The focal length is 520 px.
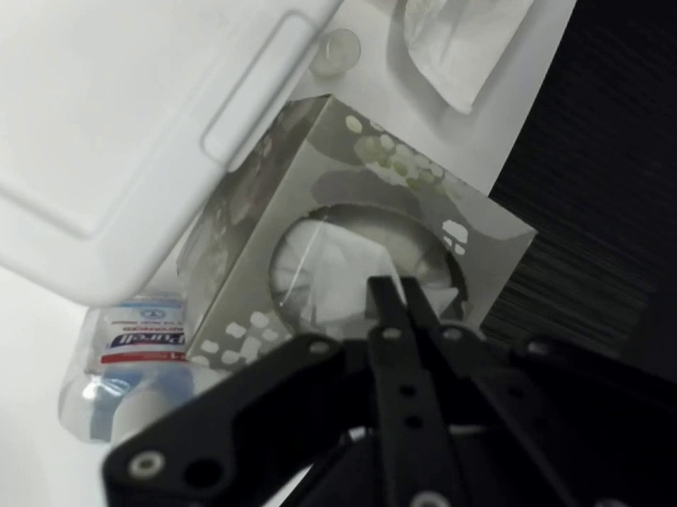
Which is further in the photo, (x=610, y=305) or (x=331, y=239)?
(x=610, y=305)

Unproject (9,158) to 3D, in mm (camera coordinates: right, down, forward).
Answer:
(-109, -31, 163)

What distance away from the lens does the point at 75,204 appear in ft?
0.567

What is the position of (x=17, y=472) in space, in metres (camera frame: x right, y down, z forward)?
(-0.201, 0.137, 0.309)

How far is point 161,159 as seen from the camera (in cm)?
17.7

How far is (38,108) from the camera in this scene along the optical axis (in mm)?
163

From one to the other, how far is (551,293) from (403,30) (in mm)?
1203

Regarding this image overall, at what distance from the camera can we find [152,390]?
226 millimetres

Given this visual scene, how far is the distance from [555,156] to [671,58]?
0.364 m

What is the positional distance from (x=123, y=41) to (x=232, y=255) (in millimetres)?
82

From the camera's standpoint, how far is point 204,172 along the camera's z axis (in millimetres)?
183

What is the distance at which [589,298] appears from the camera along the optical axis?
1425 mm

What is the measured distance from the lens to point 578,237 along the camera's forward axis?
135.7 centimetres

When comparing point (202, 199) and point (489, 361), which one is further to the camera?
point (202, 199)

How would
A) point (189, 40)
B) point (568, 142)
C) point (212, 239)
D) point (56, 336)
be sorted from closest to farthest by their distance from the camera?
point (189, 40)
point (212, 239)
point (56, 336)
point (568, 142)

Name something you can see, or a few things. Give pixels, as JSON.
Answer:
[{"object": "napkin", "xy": [346, 275]}]

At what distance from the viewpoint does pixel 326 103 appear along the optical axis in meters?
0.186

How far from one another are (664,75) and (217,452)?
5.014ft
